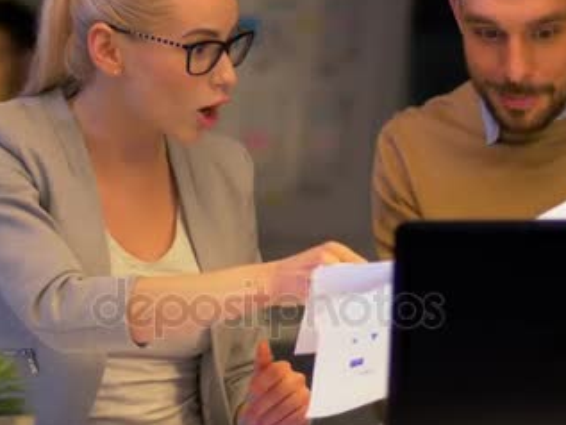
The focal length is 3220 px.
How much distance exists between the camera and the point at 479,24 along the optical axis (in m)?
5.08

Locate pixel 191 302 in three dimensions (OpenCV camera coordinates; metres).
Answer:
(-0.12, 0.12, 4.38)

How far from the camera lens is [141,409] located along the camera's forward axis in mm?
4785

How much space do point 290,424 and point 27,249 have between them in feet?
1.47

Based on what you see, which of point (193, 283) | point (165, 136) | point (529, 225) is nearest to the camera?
point (529, 225)

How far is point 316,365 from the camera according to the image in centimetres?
402

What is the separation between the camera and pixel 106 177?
195 inches

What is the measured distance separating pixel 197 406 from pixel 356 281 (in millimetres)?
1120

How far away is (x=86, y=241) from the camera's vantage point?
4.73 metres

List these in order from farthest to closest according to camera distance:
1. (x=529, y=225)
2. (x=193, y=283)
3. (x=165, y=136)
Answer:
(x=165, y=136) → (x=193, y=283) → (x=529, y=225)

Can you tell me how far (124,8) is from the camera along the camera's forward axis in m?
4.84

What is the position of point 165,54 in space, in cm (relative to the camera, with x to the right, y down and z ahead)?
(-18, -24, 483)

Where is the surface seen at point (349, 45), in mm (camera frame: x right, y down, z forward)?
(231, -585, 11274)

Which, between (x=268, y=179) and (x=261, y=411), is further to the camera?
(x=268, y=179)

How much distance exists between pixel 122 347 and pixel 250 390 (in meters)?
0.34

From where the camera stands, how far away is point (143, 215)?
499 cm

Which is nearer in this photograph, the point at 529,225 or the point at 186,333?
the point at 529,225

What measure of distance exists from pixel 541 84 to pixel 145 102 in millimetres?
634

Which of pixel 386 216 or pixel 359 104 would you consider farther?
pixel 359 104

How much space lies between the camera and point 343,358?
4014 mm

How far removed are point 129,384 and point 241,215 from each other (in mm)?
475

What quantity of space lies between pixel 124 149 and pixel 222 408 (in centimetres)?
45

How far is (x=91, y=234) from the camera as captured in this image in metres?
4.74
